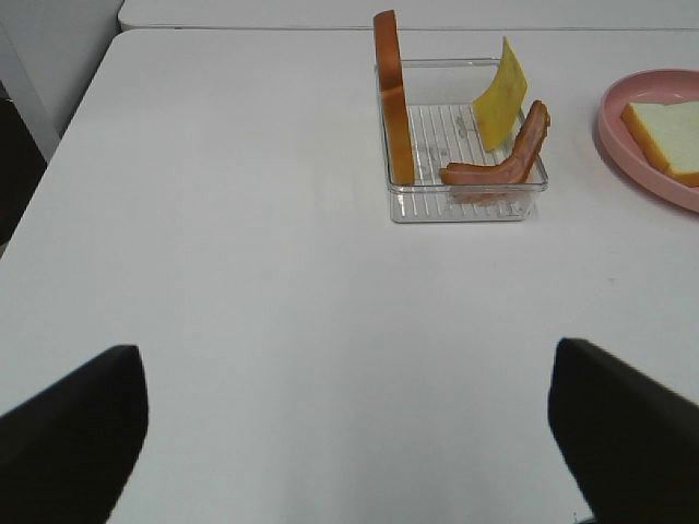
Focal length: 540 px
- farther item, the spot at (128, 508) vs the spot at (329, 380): the spot at (329, 380)
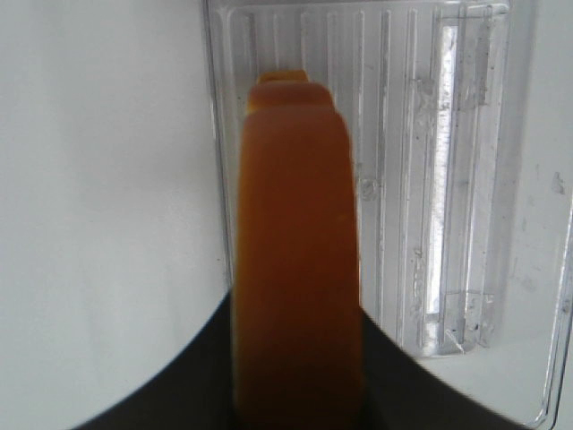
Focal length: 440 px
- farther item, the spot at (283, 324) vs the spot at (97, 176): the spot at (97, 176)
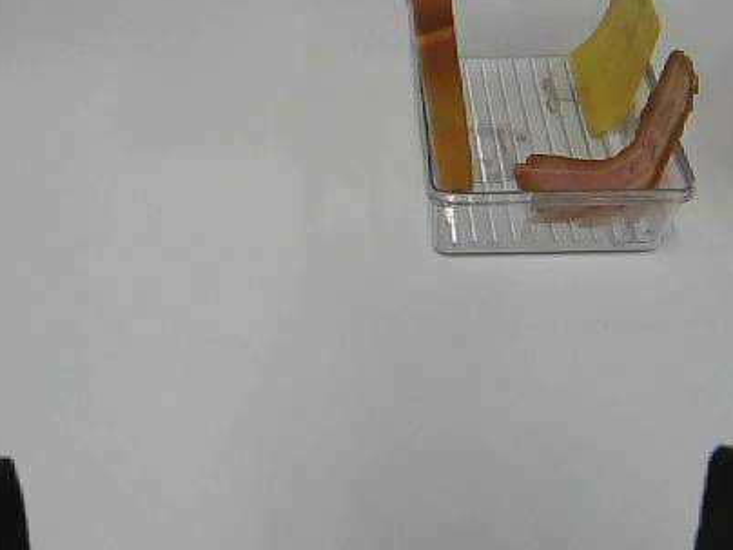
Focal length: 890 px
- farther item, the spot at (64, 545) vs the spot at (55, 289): the spot at (55, 289)
